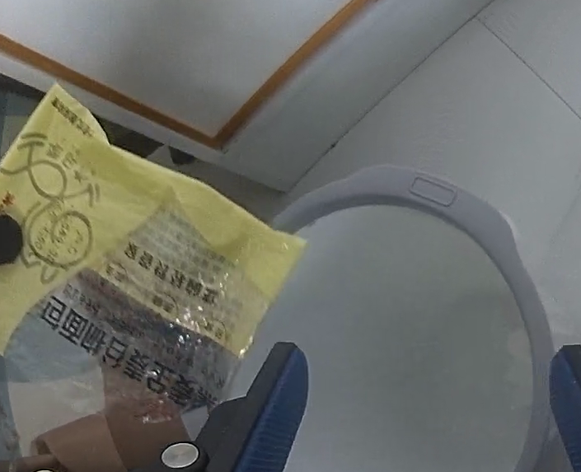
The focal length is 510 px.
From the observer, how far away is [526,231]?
15.93 inches

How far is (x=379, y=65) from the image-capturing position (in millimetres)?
491

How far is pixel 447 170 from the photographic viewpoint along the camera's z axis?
0.469 metres

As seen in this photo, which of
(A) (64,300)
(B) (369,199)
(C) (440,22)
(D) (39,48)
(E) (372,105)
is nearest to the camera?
(A) (64,300)

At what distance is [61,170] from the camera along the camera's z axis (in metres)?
0.182

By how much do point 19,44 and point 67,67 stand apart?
49 millimetres

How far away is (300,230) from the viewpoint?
0.932 ft

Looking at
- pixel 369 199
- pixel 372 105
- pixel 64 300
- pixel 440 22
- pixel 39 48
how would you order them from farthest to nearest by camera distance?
pixel 372 105 > pixel 440 22 > pixel 39 48 > pixel 369 199 > pixel 64 300

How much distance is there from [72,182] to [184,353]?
0.250ft

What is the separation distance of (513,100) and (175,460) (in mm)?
454

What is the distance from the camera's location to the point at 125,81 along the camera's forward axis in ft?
1.343

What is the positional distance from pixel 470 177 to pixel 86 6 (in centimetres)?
36.9

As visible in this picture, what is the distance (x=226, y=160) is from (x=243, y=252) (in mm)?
354

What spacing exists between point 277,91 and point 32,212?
1.095 feet

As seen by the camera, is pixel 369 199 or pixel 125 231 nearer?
pixel 125 231

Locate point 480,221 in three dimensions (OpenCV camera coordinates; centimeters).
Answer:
(8.1, -0.6, 20.7)

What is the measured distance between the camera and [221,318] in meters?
0.176

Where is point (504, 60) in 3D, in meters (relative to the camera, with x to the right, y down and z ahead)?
(0.205, -0.176, 0.449)

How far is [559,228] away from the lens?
384 millimetres

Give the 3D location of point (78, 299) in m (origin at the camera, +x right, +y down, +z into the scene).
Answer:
(-0.078, 0.022, 0.172)

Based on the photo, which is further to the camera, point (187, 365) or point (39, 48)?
point (39, 48)

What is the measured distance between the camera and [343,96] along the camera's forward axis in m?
0.509

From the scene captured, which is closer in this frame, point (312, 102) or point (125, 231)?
point (125, 231)
